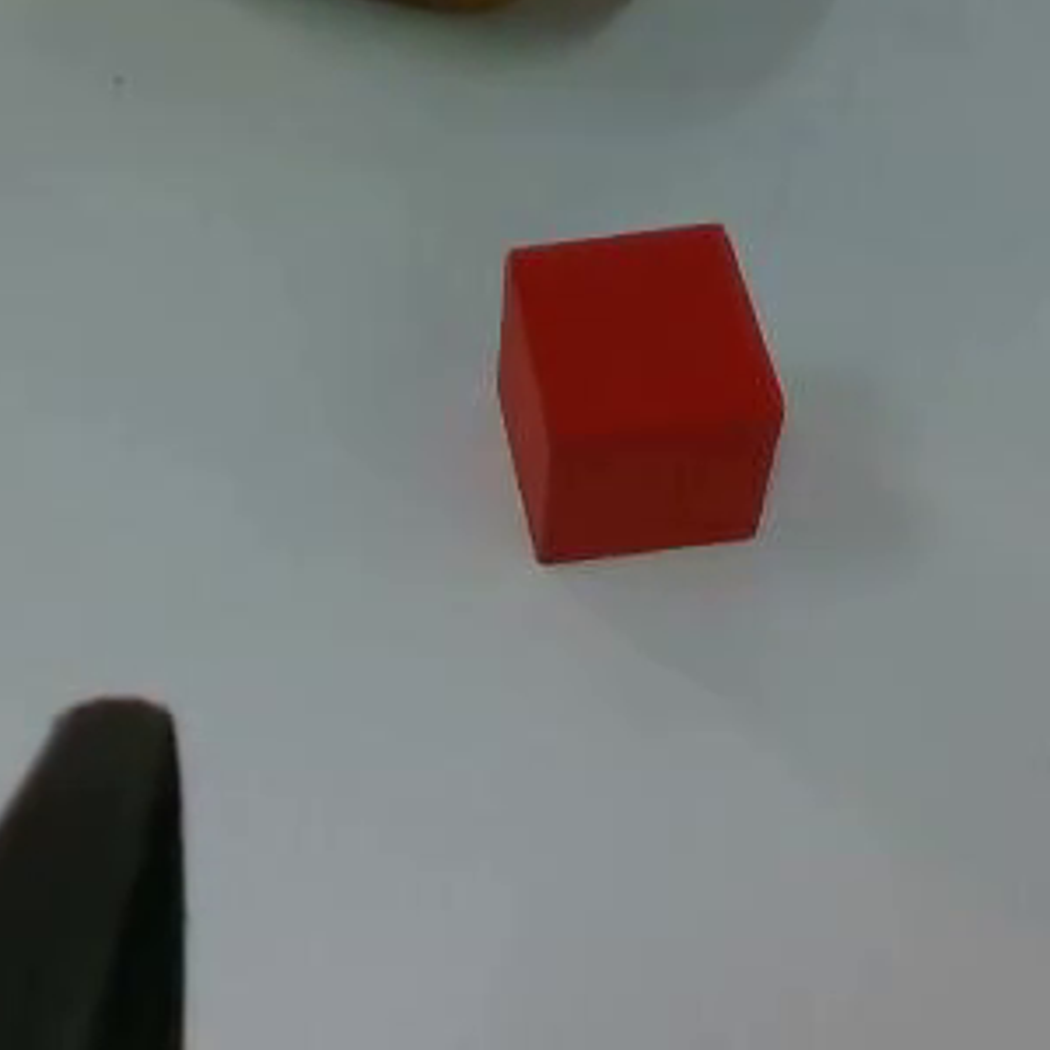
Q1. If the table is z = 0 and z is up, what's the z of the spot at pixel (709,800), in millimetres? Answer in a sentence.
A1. It's 0 mm up.

